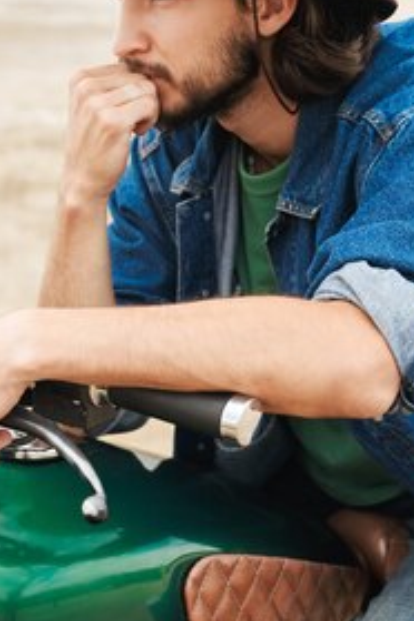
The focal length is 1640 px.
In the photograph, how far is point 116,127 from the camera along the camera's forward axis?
2559mm

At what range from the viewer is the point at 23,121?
11.8 metres

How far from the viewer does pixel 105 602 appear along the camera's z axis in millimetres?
2250

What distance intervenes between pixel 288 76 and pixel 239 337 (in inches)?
24.2

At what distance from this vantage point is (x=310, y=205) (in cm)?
261

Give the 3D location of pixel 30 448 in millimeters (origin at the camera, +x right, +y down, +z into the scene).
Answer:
(-261, 204, 2416)

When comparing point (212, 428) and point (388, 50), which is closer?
point (212, 428)

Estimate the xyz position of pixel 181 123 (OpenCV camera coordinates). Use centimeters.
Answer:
(-4, -30, 265)

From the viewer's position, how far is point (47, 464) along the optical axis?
7.92 feet

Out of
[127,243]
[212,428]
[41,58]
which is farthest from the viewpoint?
[41,58]

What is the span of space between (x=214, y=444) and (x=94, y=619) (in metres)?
0.71

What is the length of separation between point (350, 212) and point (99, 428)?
1.72 feet

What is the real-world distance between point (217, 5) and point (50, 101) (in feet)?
33.3

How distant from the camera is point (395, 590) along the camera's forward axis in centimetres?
249

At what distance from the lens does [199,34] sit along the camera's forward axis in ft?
8.55

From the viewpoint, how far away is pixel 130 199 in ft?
10.0

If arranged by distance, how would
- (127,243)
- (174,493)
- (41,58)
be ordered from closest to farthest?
(174,493) → (127,243) → (41,58)

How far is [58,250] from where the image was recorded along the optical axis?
2.80 meters

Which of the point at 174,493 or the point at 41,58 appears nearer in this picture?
the point at 174,493

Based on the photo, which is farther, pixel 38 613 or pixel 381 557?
pixel 381 557

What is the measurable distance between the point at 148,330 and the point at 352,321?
28 centimetres

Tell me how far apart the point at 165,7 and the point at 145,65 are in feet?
0.31

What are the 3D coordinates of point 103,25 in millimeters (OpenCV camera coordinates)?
(-1115, -3058, 17837)
